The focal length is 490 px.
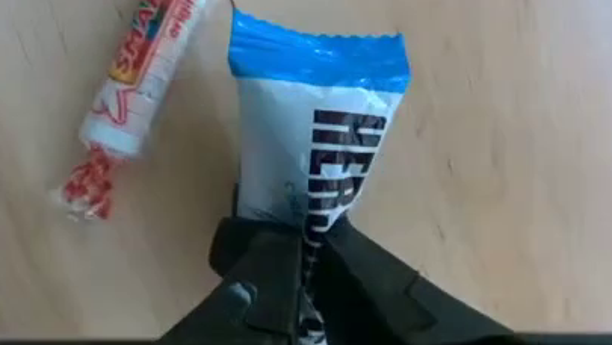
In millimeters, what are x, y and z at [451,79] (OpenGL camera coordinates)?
(30, 20, -105)

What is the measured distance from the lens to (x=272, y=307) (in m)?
0.07

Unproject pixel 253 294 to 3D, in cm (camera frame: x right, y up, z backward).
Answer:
(-0.8, -1.7, -6.9)

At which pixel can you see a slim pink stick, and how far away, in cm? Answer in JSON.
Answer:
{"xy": [159, 38], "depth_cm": 8.5}

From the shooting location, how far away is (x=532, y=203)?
0.11 meters

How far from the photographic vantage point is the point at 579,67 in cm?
11.0

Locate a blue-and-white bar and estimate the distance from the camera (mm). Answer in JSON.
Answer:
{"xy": [318, 136], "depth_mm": 83}

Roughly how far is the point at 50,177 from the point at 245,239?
0.04 m

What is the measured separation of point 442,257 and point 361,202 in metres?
0.02

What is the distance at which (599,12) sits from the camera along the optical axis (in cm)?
10.9

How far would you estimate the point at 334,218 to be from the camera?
3.59 inches

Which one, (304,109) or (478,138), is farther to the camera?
(478,138)

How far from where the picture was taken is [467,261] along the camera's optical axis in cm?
11.1

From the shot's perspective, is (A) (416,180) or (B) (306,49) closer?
(B) (306,49)

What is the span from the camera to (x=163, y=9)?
85 mm

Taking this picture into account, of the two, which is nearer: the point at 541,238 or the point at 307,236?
the point at 307,236

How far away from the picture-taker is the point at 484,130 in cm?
10.8

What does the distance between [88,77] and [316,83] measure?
45 millimetres

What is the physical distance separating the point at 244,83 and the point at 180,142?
0.91 inches
